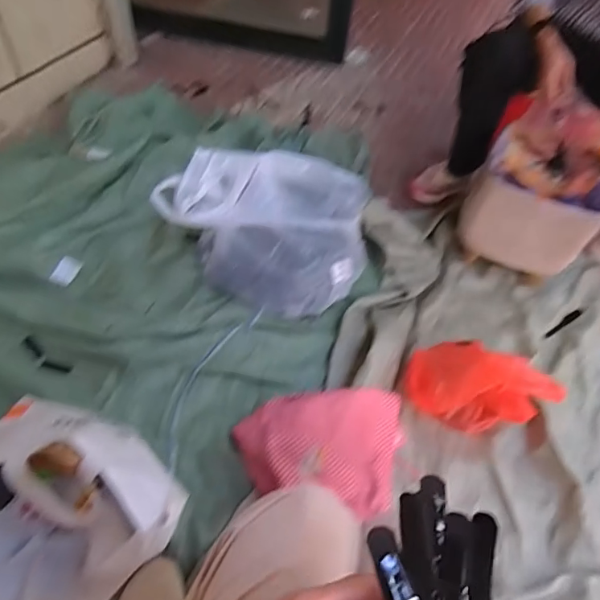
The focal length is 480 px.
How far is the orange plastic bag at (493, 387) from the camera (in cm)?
86.2
